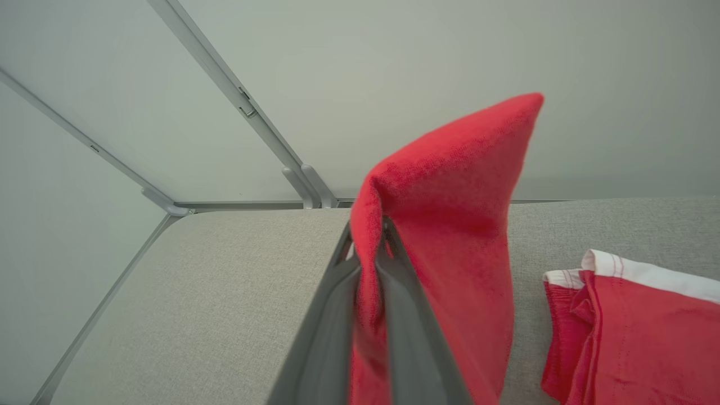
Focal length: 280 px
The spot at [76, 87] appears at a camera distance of 28.6 inches.
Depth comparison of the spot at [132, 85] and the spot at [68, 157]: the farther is the spot at [68, 157].
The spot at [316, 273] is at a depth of 13.1 inches.
